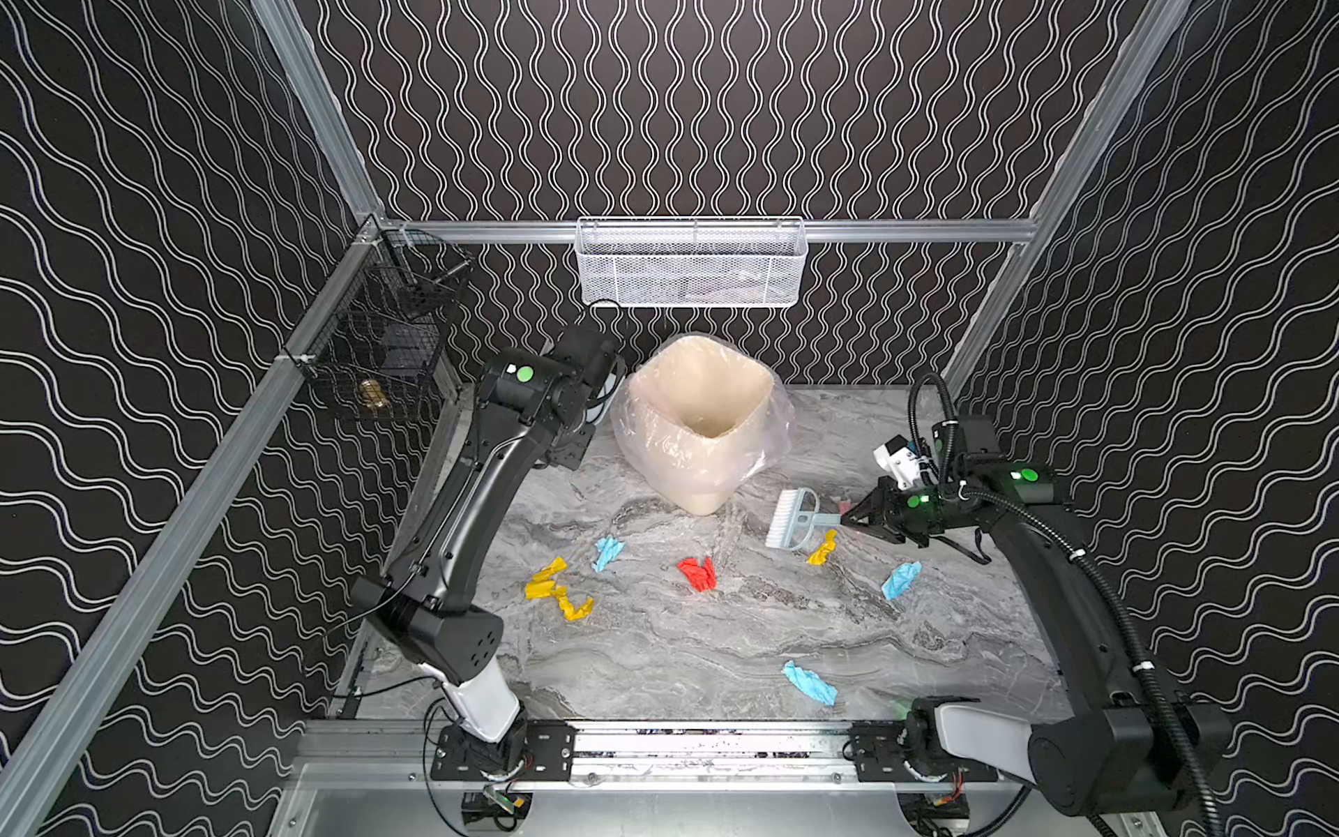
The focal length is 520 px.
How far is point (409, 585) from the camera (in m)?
0.430
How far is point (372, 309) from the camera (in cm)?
95.6
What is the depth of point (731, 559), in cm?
95.9
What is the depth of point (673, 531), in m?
0.996
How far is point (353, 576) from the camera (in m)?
0.901
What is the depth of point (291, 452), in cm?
74.4
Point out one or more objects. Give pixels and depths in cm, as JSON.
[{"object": "aluminium corner frame post", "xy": [319, 95], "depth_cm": 76.9}, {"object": "black wire basket", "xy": [376, 342], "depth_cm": 94.5}, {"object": "white wire mesh basket", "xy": [719, 263], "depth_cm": 104.1}, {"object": "red paper scrap", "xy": [701, 575], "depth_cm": 91.3}]
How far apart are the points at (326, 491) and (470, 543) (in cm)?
52.4
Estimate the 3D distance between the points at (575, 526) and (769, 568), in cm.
37.4
